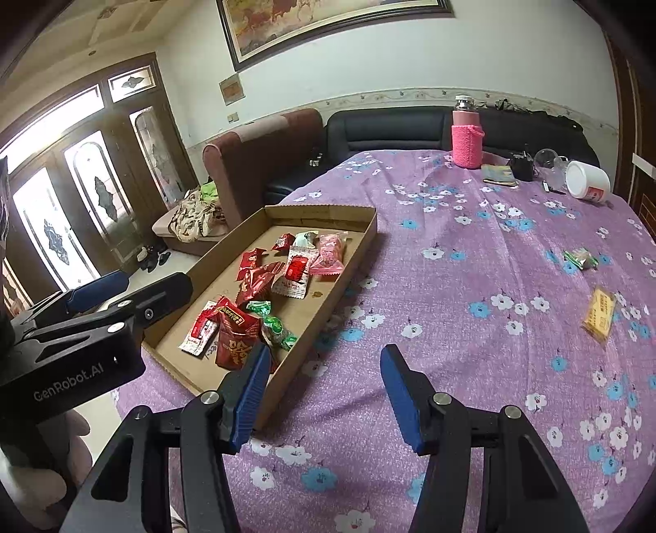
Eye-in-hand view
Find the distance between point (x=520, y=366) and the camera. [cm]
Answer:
16.1 cm
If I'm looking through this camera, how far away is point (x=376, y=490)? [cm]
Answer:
12.4 cm
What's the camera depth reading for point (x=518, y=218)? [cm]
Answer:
29.5 cm
